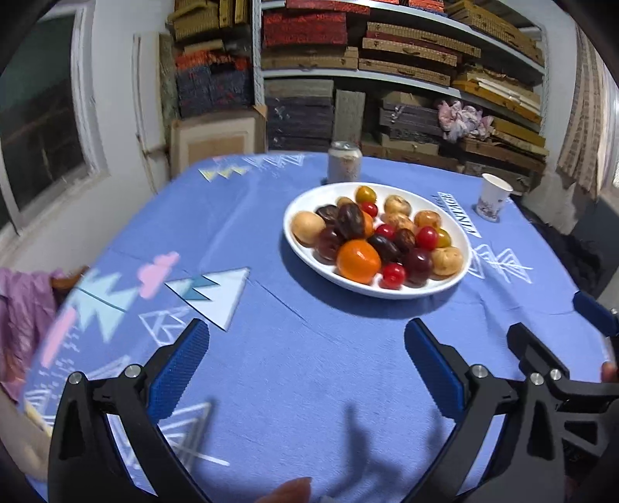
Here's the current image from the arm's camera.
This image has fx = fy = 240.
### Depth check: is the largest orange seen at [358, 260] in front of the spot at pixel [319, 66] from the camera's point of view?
Yep.

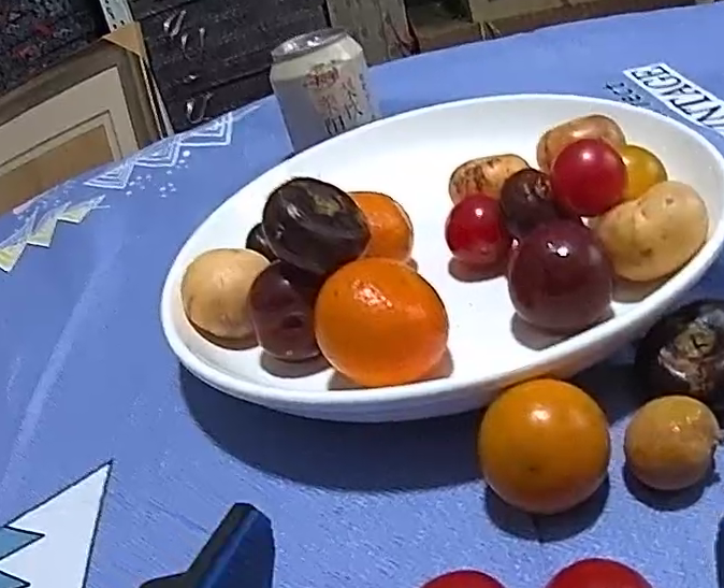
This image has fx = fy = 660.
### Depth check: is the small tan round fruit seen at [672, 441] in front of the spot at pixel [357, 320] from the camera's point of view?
Yep.

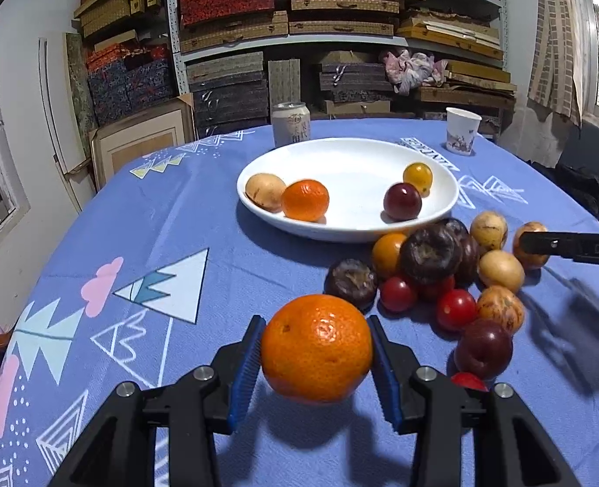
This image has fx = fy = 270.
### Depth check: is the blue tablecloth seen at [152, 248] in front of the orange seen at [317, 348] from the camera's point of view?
Nope.

